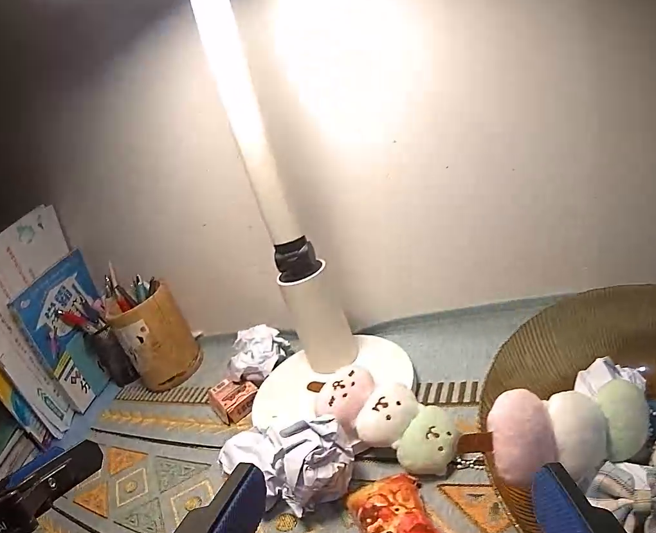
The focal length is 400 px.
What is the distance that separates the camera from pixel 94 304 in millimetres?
546

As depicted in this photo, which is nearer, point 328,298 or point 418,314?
point 328,298

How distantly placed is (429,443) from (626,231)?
0.26 meters

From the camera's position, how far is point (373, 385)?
29.0cm

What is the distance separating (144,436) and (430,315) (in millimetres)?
358

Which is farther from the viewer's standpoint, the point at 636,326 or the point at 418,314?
the point at 418,314

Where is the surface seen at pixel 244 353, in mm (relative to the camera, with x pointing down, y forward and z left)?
(87, 397, 87)

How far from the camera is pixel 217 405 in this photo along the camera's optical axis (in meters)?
0.39

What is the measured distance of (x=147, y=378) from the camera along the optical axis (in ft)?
1.55

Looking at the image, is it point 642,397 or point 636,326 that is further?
point 636,326

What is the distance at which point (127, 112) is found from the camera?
418 millimetres

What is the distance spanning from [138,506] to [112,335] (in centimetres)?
28.6

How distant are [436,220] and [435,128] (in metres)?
0.09

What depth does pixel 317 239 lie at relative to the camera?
1.334 ft

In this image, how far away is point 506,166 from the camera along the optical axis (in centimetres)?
30.8

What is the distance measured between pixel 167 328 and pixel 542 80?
0.47 metres

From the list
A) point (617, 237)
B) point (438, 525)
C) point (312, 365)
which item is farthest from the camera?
point (312, 365)

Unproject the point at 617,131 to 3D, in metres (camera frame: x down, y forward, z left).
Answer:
(-0.130, 0.254, -0.227)

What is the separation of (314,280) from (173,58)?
296 mm

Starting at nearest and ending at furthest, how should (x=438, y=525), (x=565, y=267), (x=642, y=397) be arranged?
(x=642, y=397), (x=438, y=525), (x=565, y=267)

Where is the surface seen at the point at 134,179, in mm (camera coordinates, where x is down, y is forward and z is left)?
(-123, 458, 246)

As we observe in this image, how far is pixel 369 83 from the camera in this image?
12.62 inches

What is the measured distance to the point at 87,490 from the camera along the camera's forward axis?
13.73 inches
